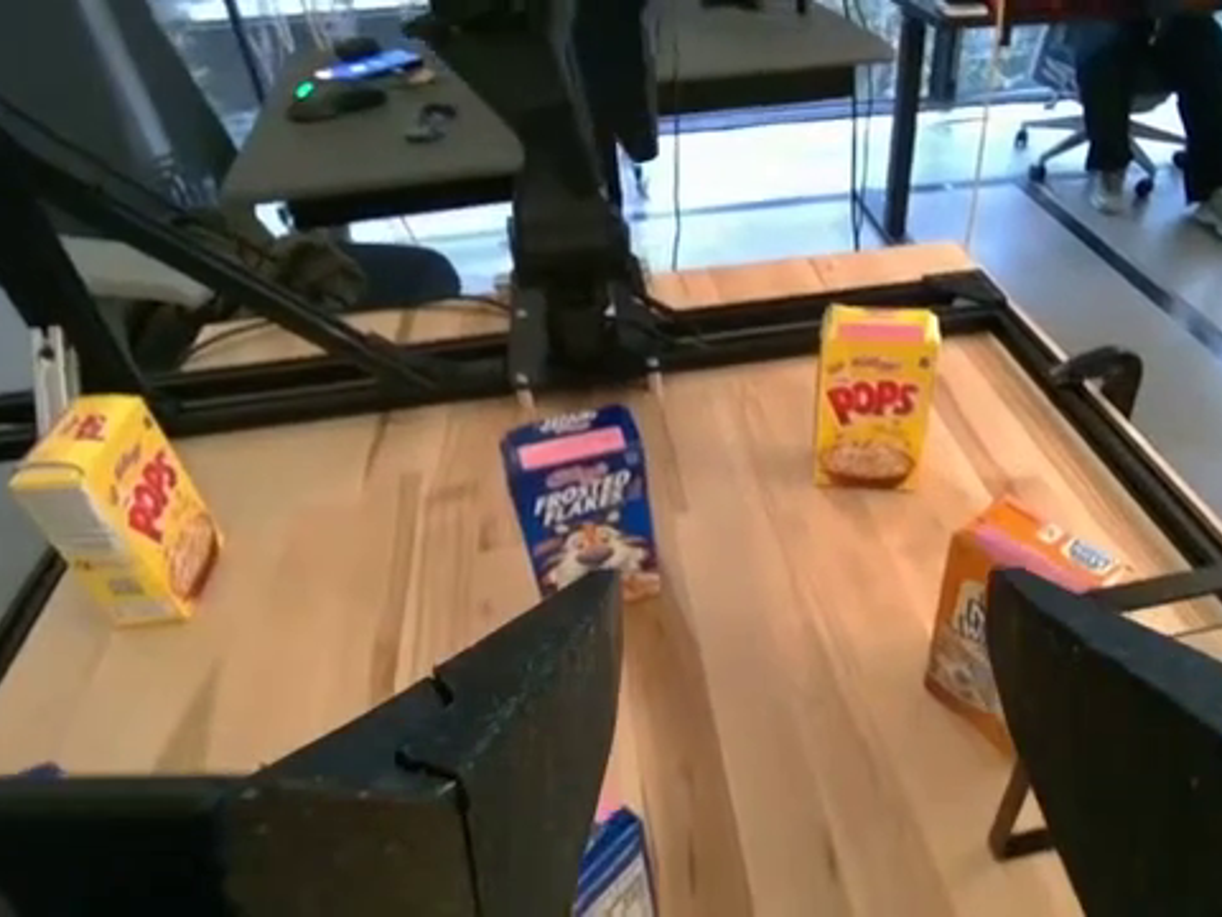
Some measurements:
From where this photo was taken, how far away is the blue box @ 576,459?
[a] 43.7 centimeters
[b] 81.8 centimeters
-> [a]
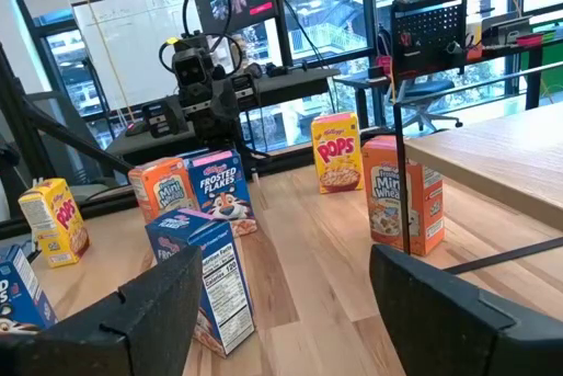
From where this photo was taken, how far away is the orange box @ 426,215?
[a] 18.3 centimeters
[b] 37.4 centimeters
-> [b]
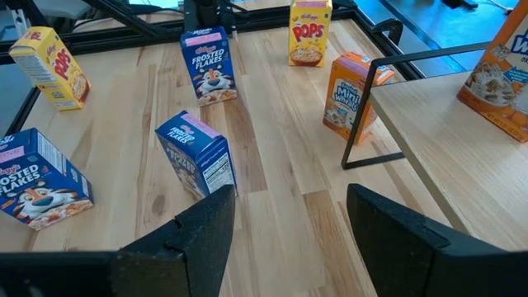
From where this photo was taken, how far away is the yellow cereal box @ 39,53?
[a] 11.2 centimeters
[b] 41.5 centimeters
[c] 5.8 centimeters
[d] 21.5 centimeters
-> [b]
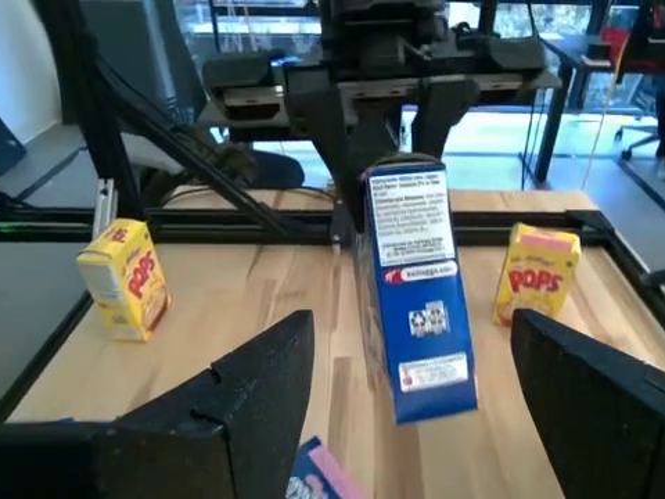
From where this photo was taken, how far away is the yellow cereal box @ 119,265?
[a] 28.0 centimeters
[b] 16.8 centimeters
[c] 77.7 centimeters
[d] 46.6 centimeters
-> [d]
